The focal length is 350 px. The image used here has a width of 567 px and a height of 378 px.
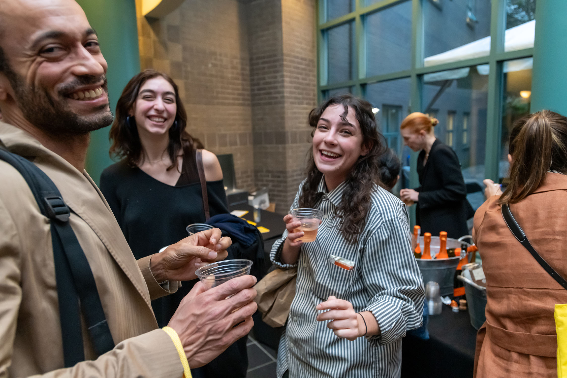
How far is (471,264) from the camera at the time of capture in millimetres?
1930

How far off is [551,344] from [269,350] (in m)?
2.57

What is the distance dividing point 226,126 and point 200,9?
7.66 ft

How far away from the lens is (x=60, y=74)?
886 millimetres

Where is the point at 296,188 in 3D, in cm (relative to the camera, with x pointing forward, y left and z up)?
(792, -30, 0)

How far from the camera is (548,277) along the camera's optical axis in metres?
1.37

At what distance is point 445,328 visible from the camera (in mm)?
1877

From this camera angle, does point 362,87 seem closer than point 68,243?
No

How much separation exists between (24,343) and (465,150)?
6.18 meters

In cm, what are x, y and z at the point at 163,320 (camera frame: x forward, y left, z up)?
(204, 70, -76)

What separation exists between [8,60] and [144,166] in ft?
4.76

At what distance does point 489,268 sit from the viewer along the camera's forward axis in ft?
5.17

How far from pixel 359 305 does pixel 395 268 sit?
233 millimetres

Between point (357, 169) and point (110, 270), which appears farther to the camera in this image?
point (357, 169)

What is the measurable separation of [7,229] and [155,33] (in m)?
6.62

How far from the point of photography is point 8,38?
0.83 m

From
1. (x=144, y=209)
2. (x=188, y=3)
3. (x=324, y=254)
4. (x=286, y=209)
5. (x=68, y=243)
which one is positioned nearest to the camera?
(x=68, y=243)

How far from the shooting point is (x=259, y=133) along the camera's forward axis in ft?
26.7

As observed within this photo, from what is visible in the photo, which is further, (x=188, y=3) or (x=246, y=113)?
(x=246, y=113)

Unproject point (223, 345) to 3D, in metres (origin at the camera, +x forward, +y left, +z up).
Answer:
(0.92, 0.16, -0.41)

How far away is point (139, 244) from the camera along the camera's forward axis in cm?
209

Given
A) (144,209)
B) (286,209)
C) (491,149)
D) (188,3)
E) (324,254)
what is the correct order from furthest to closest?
(286,209), (188,3), (491,149), (144,209), (324,254)

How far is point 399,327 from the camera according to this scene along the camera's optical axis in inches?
53.6
